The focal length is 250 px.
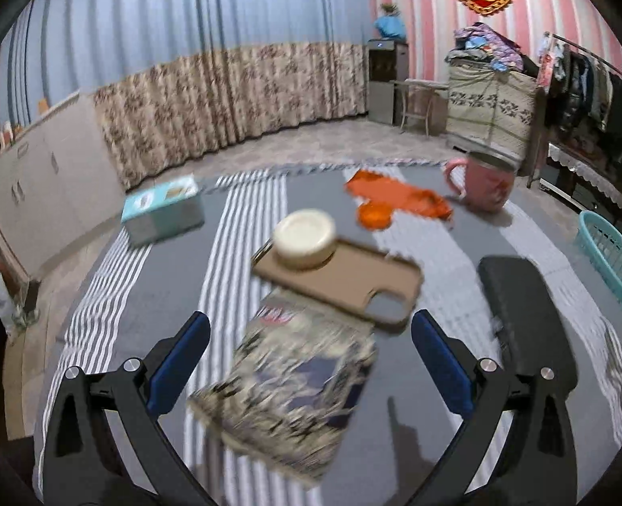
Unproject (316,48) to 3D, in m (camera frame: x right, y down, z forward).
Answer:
(0.055, -2.063, 1.877)

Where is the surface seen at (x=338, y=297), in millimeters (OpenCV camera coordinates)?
(22, 36, 196)

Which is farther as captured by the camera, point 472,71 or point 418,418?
point 472,71

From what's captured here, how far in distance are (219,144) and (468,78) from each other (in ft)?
7.338

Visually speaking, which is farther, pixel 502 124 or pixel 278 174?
pixel 502 124

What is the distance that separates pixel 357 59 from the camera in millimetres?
2128

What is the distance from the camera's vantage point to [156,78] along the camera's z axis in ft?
4.178

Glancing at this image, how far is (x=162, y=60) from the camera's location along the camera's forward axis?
1.213 m

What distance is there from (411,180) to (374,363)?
28.4 cm

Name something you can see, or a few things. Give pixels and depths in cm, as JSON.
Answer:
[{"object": "crumpled wrapper", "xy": [285, 394], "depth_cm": 11.9}, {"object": "striped table", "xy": [245, 214], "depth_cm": 30.3}, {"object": "phone case", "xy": [342, 286], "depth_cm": 20.4}]

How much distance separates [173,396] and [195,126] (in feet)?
7.271

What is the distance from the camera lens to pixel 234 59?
61.47 inches

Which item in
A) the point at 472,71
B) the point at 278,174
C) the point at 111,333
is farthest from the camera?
the point at 472,71

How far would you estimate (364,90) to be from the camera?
241.6 cm

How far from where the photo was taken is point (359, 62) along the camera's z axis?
2160mm

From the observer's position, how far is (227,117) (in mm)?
1864

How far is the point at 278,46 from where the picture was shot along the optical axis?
1699mm

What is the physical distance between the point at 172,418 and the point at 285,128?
2.688 m
